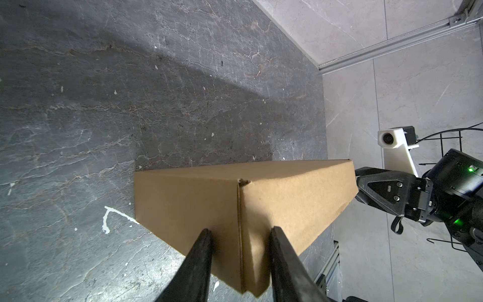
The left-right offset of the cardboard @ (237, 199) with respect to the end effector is 0.2 centimeters to the left.
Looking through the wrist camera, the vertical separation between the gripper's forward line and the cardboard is 3.3 centimeters up.
